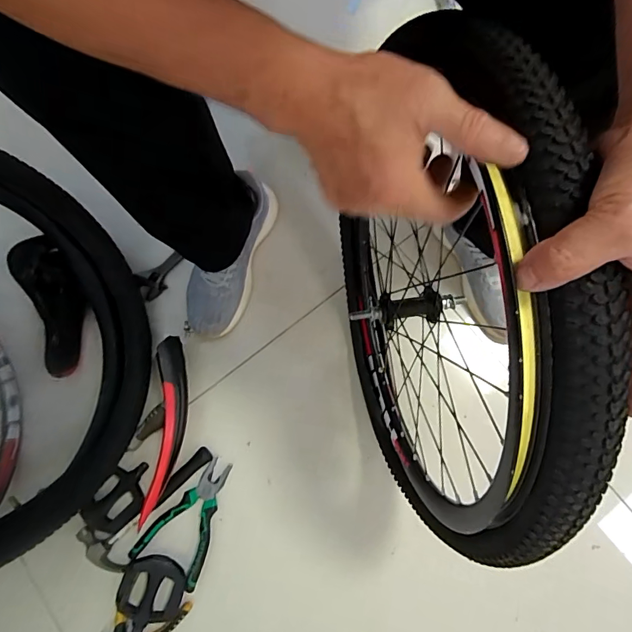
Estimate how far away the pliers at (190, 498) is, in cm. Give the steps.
Edge pixels: (130, 561), (230, 464)
Actual span across the view ≈ 21.9 cm
Apparent span = sqrt((230 - 130)^2 + (561 - 464)^2) = 139 px
Focal length ≈ 430 px
Distance = focal length * actual span / apparent span = 430 * 21.9 / 139 = 67.7 cm
